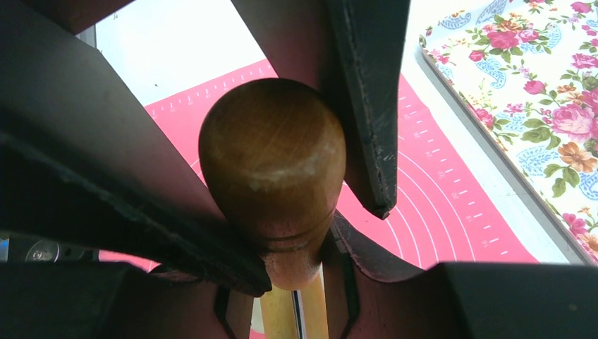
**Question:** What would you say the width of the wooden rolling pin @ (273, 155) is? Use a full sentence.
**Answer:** Measured across, the wooden rolling pin @ (273, 155) comes to 26 millimeters.

